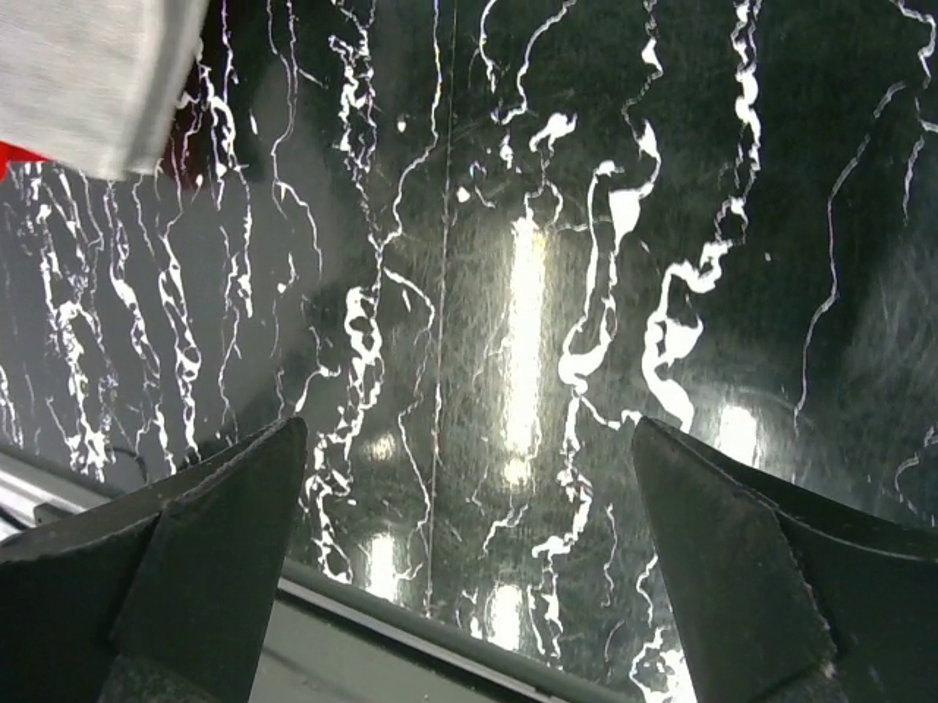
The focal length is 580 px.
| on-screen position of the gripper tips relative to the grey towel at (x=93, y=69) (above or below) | below |
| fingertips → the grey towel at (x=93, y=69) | 0.31 m |
